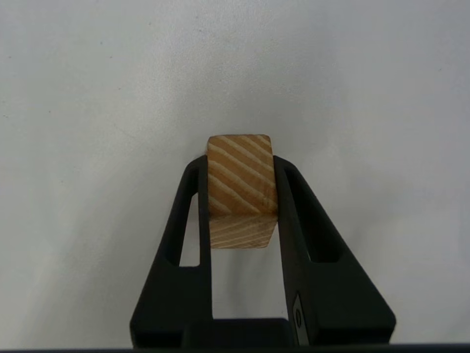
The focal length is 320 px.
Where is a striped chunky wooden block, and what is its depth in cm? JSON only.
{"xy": [240, 156], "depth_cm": 11.5}
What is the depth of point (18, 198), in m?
0.13
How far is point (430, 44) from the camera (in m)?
0.12
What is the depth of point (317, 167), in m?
0.13
